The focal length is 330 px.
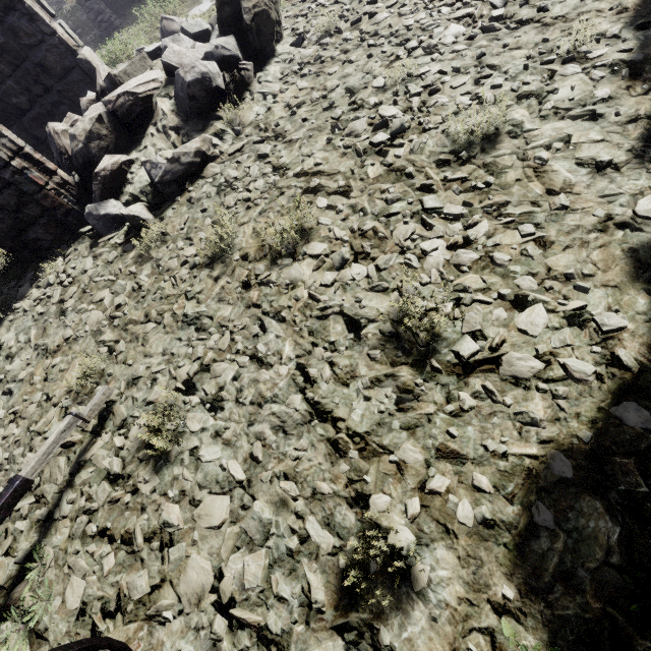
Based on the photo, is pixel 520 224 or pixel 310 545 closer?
pixel 310 545

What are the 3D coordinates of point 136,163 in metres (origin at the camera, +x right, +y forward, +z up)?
(-2.33, 4.03, 2.01)

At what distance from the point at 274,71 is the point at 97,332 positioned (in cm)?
385

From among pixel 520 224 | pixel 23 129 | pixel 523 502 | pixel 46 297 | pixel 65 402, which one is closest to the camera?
pixel 523 502

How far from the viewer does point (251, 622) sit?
5.36 feet

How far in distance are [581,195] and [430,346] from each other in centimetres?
133

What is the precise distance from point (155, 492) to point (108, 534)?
1.36 feet

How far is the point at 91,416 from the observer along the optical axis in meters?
2.47

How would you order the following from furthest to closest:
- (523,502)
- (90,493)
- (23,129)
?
(23,129) > (90,493) > (523,502)

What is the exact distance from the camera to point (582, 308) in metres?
1.71

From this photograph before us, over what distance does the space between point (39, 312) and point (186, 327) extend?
7.32ft

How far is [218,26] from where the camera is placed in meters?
4.26

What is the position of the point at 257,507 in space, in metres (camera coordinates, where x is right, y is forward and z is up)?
(-0.38, 1.83, -1.02)

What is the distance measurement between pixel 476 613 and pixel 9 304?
549 cm

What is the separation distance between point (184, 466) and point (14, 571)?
1.49 metres

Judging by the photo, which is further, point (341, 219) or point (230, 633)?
point (341, 219)

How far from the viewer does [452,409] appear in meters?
1.73

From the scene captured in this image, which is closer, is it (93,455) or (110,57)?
(93,455)

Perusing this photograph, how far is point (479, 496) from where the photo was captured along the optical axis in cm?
154

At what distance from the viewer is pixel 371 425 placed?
186cm

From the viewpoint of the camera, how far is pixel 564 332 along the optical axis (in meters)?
1.70

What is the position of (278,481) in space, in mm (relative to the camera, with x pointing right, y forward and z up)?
(-279, 1917, -920)

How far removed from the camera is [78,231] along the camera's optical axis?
413 centimetres
